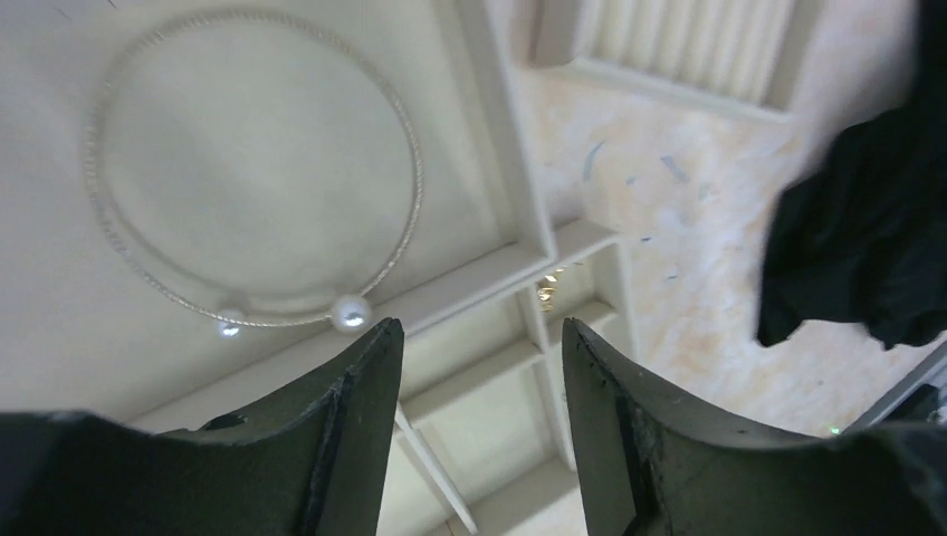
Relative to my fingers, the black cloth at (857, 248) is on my right.
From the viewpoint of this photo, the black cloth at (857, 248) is 27.8 cm away.
